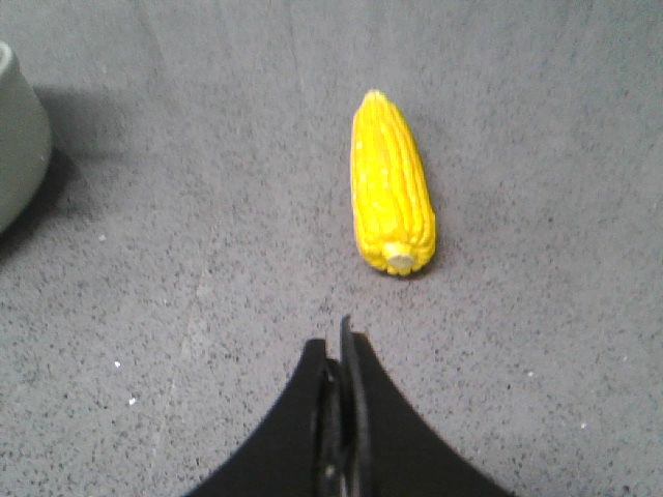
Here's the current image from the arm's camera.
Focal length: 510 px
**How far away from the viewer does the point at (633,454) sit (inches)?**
Roughly 10.0 inches

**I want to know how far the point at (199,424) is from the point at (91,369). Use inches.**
Roughly 3.0 inches

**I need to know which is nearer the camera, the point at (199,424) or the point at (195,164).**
The point at (199,424)

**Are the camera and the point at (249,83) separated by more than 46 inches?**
No

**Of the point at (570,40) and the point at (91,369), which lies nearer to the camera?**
The point at (91,369)

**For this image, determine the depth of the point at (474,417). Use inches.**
Roughly 10.6 inches

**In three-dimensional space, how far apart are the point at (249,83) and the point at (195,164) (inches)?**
Roughly 4.7 inches

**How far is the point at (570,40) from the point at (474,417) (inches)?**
Roughly 15.9 inches

